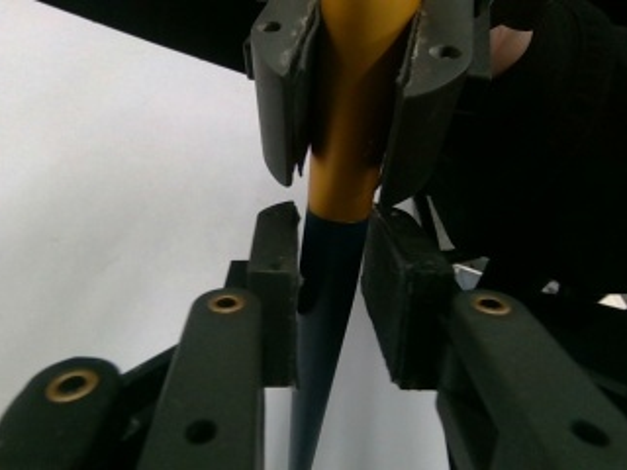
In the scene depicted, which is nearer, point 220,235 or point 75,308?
point 75,308

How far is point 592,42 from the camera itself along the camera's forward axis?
0.231 metres

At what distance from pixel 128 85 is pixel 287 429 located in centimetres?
33.3

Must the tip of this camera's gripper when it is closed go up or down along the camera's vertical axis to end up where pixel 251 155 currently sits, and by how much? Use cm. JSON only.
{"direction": "up", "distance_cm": 7.6}

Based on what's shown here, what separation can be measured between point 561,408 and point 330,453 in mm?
176

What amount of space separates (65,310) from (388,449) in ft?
0.582

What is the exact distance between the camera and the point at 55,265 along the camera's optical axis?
0.224 metres

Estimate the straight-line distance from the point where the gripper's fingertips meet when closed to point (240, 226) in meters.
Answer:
0.190

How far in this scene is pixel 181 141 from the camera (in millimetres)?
345

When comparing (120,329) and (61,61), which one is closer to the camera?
(120,329)

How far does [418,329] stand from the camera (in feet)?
0.252

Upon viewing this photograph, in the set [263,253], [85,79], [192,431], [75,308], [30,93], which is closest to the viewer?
[192,431]

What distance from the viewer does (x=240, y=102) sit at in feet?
1.393

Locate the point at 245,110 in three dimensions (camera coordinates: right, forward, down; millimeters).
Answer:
(-67, 415, -122)

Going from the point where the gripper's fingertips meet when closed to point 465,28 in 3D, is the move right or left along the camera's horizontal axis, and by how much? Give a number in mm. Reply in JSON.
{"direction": "right", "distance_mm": 29}

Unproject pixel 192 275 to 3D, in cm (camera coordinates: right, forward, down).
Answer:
(-7.2, 25.1, 2.4)

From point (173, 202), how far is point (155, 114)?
11.7cm

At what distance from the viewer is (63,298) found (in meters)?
0.212

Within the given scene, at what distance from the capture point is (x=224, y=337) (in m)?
0.060

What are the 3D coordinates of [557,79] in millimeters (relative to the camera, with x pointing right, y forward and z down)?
(128, 230, -82)

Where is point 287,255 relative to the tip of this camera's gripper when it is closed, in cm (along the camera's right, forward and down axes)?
(-0.8, -3.5, -0.4)

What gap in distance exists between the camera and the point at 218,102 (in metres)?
0.412

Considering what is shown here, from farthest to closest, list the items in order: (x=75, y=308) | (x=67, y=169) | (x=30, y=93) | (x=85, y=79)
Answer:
1. (x=85, y=79)
2. (x=30, y=93)
3. (x=67, y=169)
4. (x=75, y=308)

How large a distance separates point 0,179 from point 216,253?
0.468 feet

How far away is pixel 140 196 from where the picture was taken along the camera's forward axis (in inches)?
11.15

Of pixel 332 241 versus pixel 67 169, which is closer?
pixel 332 241

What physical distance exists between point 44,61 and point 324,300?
40.0cm
